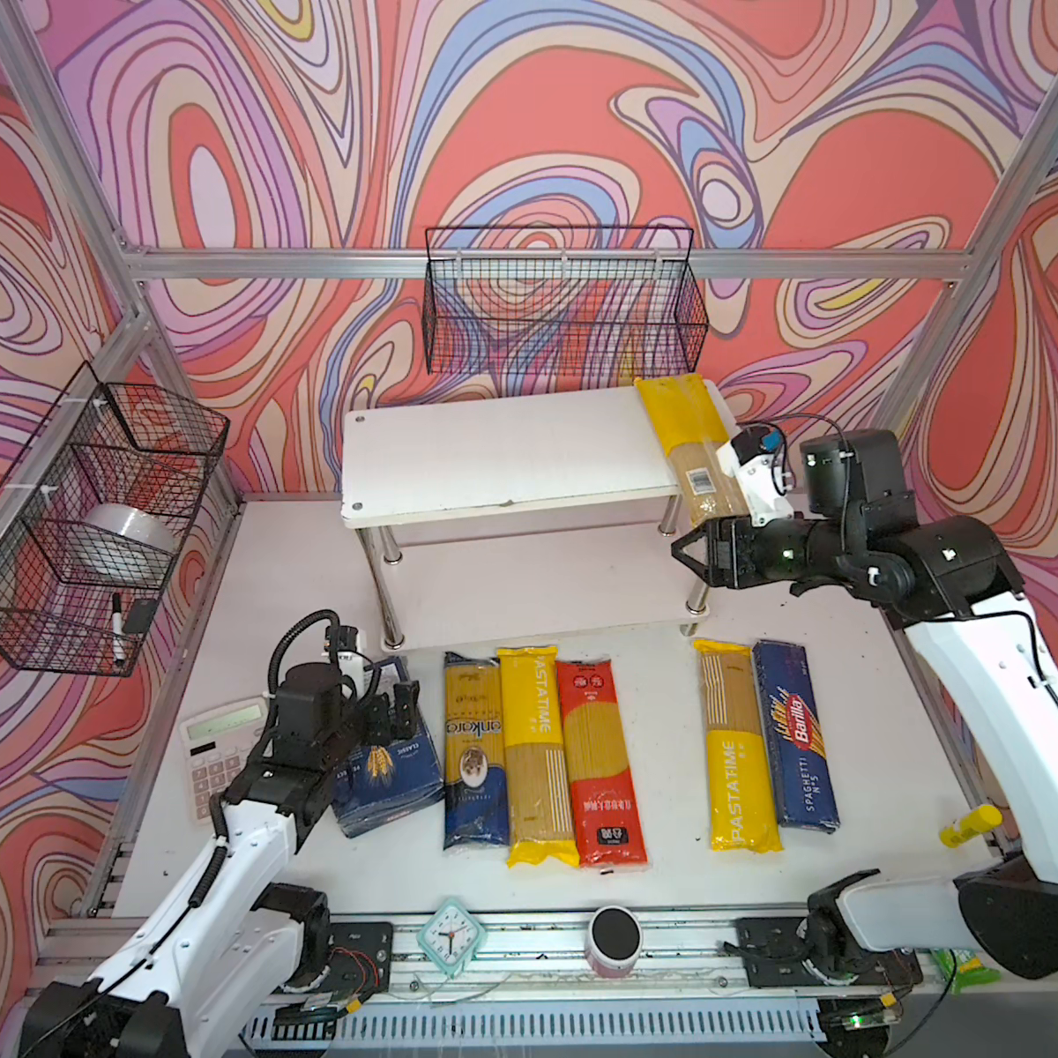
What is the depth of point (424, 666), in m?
1.000
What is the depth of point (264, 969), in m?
0.581
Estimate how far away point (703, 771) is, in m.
0.900
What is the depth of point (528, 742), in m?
0.896
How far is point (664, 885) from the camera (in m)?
0.821
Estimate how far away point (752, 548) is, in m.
0.599
